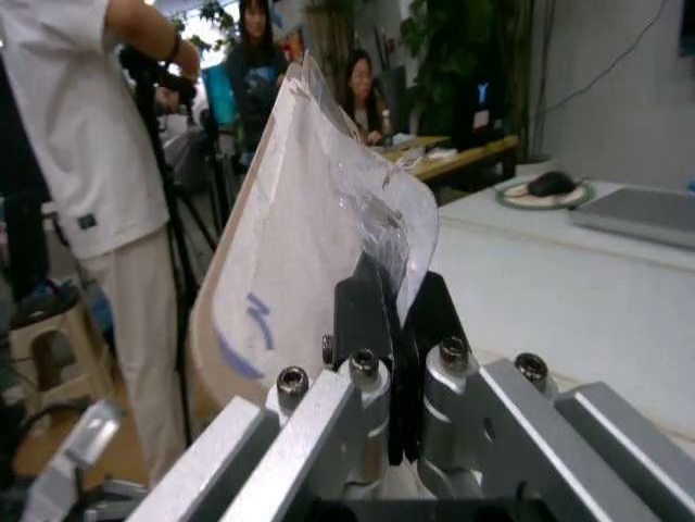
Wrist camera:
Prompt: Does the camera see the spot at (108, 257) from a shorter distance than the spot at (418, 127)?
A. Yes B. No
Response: A

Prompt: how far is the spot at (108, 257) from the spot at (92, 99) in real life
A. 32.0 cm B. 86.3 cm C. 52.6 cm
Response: A

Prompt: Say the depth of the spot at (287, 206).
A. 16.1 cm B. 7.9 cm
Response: A

